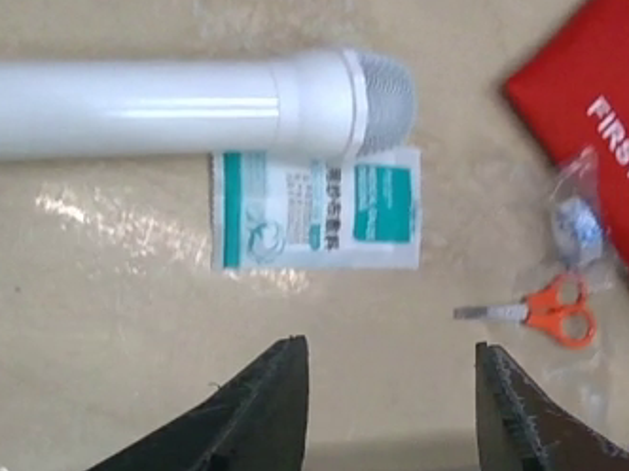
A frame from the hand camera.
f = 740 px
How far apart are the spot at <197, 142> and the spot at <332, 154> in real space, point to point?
Approx. 53mm
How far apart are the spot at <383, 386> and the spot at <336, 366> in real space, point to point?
Approx. 27mm
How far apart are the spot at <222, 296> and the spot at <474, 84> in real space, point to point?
Approx. 168mm
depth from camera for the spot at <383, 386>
Approx. 340mm
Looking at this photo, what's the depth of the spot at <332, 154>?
Approx. 298mm
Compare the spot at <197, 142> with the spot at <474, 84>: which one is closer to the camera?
The spot at <197, 142>
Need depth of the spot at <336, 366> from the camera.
Approx. 331mm
